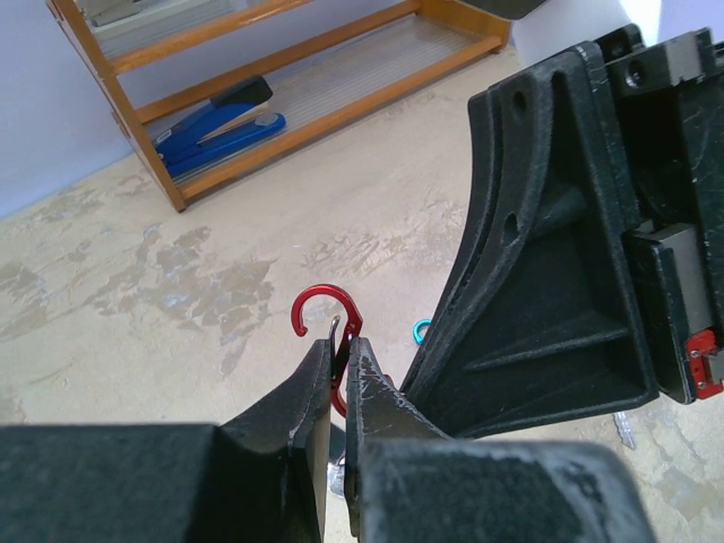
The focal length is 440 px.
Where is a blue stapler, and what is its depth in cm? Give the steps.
Location: (209, 135)
Edge pixels: (206, 105), (229, 152)
Size in the image = √((229 - 206)² + (152 - 105)²) = 52 px
Physical size ≈ 5.5 cm
Distance = focal length × physical size / size in the image = 440 × 5.5 / 52 = 46.5 cm
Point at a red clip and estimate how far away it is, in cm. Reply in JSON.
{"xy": [353, 327], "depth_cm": 14.2}
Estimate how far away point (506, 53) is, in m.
0.615
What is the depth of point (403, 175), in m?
0.476
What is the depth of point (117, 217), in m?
0.469
